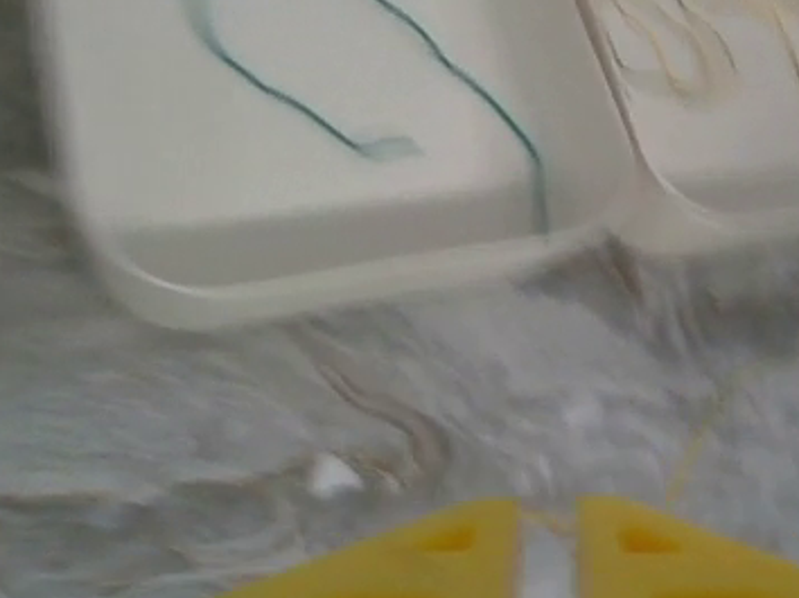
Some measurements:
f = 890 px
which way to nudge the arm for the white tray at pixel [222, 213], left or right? left
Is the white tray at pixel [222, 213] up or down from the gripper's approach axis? down
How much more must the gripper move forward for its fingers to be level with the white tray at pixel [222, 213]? around 308 mm
